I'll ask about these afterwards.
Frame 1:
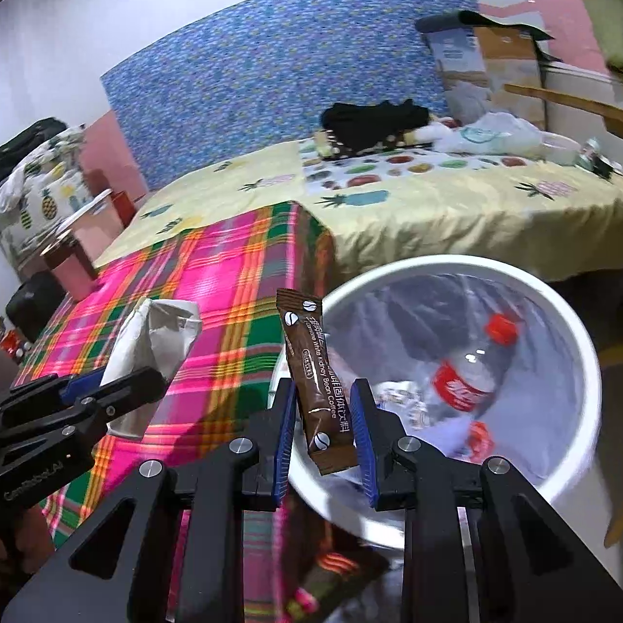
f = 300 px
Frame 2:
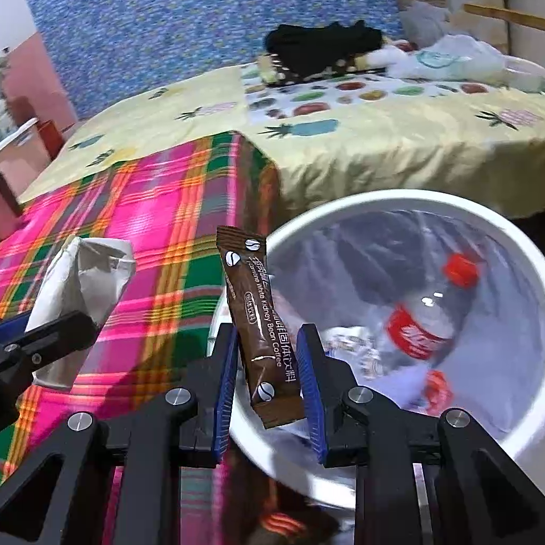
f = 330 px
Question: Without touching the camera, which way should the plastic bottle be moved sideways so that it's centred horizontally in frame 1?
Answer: left

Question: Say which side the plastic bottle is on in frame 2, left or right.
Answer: right

